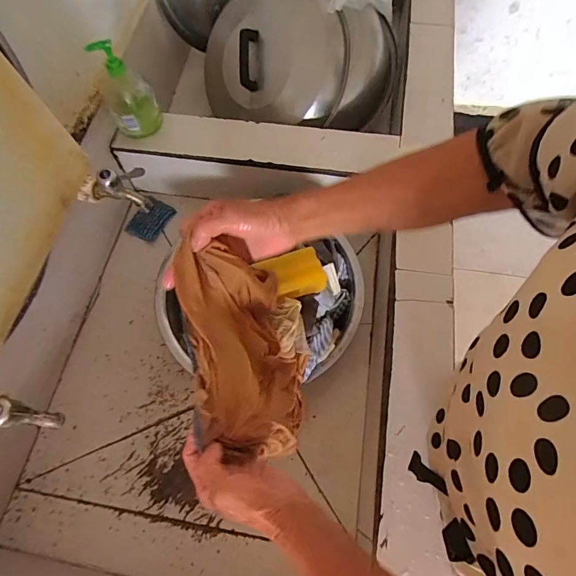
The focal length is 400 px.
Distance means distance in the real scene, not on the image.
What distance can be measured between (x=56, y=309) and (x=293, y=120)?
0.56 m

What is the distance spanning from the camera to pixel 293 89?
0.79 metres

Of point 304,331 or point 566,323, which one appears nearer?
point 566,323

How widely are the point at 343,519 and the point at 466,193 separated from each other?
0.53 m

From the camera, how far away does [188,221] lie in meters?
0.43

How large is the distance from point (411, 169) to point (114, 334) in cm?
61.4

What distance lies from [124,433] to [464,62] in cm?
153.5

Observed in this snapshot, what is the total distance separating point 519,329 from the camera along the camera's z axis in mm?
245

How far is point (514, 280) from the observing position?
139.0cm

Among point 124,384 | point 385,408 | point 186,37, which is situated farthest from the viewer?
point 186,37

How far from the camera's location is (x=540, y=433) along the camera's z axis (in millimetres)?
199

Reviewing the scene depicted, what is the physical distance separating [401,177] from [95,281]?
63.6 cm

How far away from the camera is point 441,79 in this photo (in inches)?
31.67

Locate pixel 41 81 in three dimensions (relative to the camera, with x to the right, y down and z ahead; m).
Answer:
(-0.423, -0.354, 0.689)

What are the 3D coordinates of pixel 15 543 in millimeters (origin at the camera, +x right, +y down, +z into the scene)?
(-415, 389, 610)

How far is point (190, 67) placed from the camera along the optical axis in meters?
0.99

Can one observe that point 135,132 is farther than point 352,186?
Yes

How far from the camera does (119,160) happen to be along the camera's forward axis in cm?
79.0

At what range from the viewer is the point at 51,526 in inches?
24.45

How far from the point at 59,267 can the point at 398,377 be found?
1.994 ft

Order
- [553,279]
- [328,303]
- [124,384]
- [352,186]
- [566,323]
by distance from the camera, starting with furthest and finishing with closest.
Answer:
[124,384] → [328,303] → [352,186] → [553,279] → [566,323]

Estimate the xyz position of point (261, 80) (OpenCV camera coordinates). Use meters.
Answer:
(-0.053, -0.418, 0.810)

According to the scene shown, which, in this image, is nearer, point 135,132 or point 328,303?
point 328,303
